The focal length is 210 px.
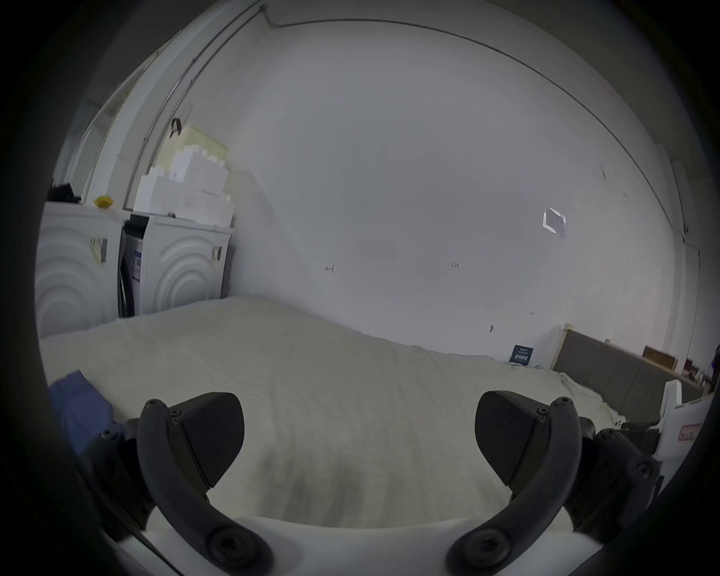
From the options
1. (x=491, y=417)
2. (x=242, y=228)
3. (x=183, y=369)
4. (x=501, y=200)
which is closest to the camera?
(x=491, y=417)

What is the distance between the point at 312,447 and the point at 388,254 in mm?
927

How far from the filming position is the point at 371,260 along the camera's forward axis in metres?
1.09

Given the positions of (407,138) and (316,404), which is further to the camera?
(407,138)

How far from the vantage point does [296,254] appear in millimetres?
1119

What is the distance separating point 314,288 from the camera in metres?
1.13

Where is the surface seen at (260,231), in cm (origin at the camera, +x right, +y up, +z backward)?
(-58.3, 33.4, -112.6)

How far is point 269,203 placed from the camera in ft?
3.63

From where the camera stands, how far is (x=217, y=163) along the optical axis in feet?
2.56

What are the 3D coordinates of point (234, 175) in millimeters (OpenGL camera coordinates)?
(-817, 736, -1103)

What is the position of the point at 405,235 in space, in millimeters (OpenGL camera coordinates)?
(229, 276, -1061)

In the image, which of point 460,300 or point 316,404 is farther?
point 460,300

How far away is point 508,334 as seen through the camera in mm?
1061

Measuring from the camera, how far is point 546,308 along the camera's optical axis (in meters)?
1.02

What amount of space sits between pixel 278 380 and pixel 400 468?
1.118 feet

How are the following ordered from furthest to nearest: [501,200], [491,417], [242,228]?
[242,228], [501,200], [491,417]

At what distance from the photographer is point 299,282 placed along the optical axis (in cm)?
113.1

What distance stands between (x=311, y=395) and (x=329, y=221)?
0.88 meters

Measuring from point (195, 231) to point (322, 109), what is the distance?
1.04 metres

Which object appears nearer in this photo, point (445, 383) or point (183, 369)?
point (183, 369)

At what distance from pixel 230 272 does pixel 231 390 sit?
100.8cm

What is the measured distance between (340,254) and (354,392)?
74.3 centimetres

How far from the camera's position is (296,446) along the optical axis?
294 mm
